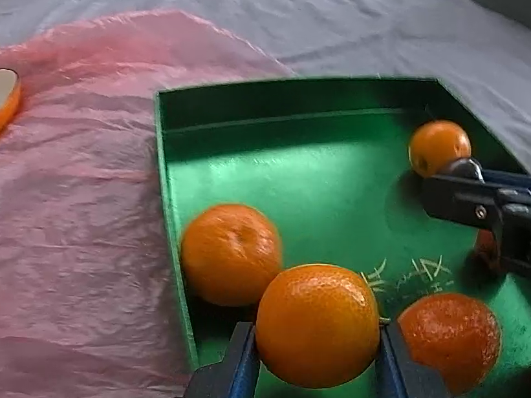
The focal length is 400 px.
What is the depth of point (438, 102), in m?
0.299
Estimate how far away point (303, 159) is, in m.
0.250
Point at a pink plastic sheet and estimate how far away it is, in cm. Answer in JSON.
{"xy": [4, 303], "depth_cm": 14.9}
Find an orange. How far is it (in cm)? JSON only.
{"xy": [317, 327], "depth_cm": 10.4}
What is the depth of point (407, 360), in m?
0.098
